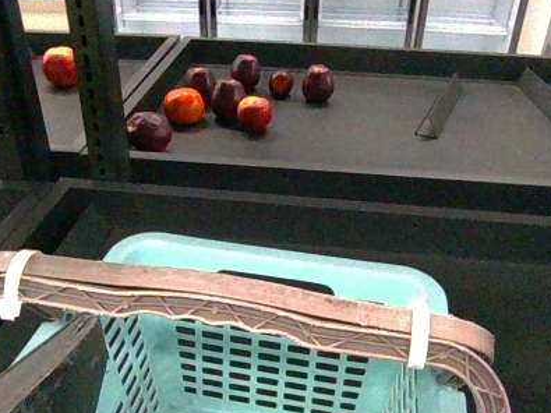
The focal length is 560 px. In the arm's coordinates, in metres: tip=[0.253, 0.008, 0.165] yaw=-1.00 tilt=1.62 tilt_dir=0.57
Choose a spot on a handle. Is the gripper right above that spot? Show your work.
Handle: pixel (237, 297)
Spot straight below the gripper: below the picture
Gap right in the picture ~ -0.025 m
Gap up in the picture ~ 0.143 m
Picture right, in the arm's axes = (cos(yaw), sin(yaw)) = (cos(-1.00), sin(-1.00)) = (0.540, -0.841)
Picture up, in the arm's axes = (-sin(yaw), cos(yaw)) = (0.841, 0.540)
Move = gap right * picture right + gap up * picture up = -0.025 * (0.540, -0.841) + 0.143 * (0.841, 0.540) = (0.107, 0.098) m
New position = tip + move = (0.253, 0.008) + (0.107, 0.098) = (0.360, 0.106) m
Distance to move = sqrt(0.107**2 + 0.098**2) = 0.145 m
Lined up (within 0.02 m)? 0.145 >= 0.02, so no
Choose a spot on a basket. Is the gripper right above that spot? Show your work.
Basket: pixel (389, 276)
Spot straight below the gripper: below the picture
Gap right in the picture ~ 0.097 m
Gap up in the picture ~ 0.326 m
Picture right, in the arm's axes = (cos(yaw), sin(yaw)) = (cos(-1.00), sin(-1.00)) = (0.540, -0.841)
Picture up, in the arm's axes = (-sin(yaw), cos(yaw)) = (0.841, 0.540)
Move = gap right * picture right + gap up * picture up = 0.097 * (0.540, -0.841) + 0.326 * (0.841, 0.540) = (0.327, 0.094) m
New position = tip + move = (0.253, 0.008) + (0.327, 0.094) = (0.580, 0.102) m
Distance to move = sqrt(0.327**2 + 0.094**2) = 0.340 m
Lined up (within 0.02 m)? 0.340 >= 0.02, so no
